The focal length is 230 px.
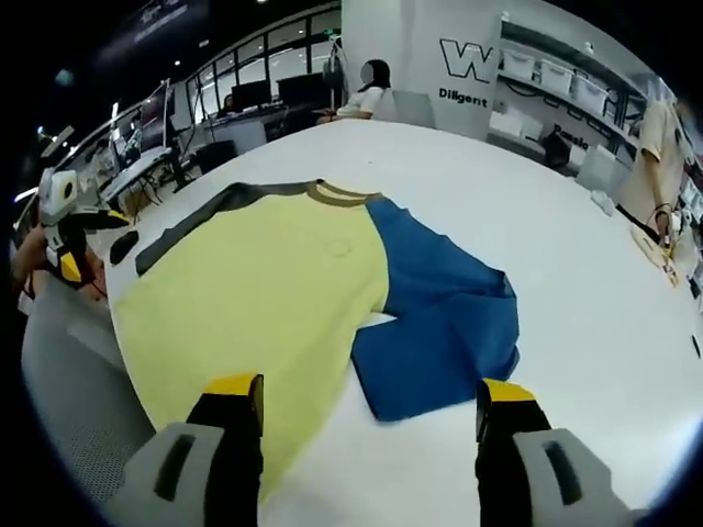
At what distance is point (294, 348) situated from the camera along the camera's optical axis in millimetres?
189

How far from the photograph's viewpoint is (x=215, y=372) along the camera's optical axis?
16.7 cm

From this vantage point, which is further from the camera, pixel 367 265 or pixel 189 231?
pixel 189 231

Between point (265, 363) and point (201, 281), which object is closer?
point (265, 363)

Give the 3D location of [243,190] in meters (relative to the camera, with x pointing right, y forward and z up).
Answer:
(-0.238, 0.388, 0.165)

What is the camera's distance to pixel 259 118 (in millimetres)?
1578

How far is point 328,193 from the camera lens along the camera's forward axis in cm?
37.1

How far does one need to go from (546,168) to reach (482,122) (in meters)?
1.705

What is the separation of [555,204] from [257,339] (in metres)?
0.659

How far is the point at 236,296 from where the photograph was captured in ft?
0.745

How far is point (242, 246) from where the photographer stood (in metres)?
0.285

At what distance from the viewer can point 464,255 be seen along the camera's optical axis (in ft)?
0.892

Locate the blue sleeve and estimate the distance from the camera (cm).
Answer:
(439, 318), 20.5 cm

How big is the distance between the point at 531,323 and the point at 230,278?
350 millimetres

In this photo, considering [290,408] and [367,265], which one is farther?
[367,265]

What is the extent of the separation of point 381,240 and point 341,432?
0.716ft

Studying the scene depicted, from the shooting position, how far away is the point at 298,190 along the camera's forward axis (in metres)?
0.384

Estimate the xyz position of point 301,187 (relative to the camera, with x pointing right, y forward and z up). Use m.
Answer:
(-0.116, 0.393, 0.161)
